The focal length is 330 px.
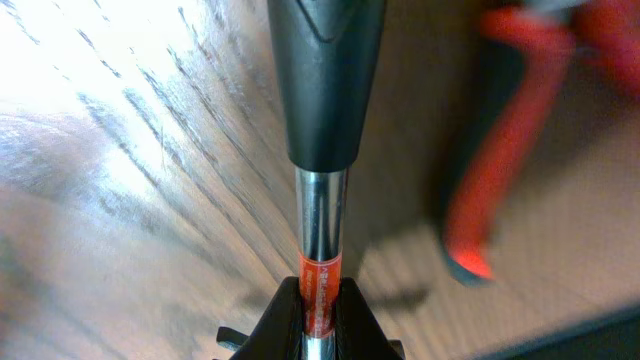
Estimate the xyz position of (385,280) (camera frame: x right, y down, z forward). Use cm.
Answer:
(2.3, 3.7, 12.0)

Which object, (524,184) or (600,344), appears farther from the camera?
(600,344)

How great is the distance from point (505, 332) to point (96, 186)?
17.8cm

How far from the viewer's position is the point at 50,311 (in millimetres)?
113

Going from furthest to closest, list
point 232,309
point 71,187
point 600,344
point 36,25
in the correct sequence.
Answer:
point 600,344 > point 232,309 > point 71,187 > point 36,25

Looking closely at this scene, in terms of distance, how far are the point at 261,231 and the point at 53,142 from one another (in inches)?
2.23

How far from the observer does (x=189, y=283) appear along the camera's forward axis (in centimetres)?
11.1

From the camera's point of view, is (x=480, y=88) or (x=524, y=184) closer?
(x=480, y=88)

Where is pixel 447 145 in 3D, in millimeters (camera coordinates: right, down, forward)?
(33, -9, 87)

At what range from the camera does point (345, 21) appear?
4.7cm

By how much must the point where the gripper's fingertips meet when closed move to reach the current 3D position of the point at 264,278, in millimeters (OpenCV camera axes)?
(-19, 0, 18)

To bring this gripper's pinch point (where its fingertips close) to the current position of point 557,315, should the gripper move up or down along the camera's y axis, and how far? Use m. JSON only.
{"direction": "down", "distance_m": 0.029}

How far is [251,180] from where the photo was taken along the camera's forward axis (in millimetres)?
88

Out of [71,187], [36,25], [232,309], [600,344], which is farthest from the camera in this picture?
[600,344]

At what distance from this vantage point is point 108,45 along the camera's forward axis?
65 millimetres

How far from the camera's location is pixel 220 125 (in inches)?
3.05

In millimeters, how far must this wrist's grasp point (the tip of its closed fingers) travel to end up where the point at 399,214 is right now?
34

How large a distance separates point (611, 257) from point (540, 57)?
10.8 cm

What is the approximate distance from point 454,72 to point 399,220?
0.154 feet

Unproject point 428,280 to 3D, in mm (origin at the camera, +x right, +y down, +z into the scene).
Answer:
(40, 38, 123)

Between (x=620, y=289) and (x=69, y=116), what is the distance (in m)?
0.209

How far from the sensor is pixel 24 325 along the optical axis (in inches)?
4.60

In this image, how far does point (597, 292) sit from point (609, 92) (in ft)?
0.338

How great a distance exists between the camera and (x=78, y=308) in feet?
0.373

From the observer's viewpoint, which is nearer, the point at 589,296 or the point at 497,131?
the point at 497,131

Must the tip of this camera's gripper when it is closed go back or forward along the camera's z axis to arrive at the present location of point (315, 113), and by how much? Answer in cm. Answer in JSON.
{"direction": "back", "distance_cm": 3.8}

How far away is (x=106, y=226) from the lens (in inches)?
3.66
